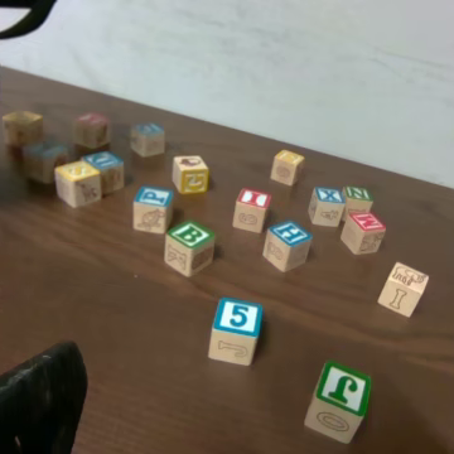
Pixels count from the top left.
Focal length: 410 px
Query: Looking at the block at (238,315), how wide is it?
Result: It's about 3.0 cm across.
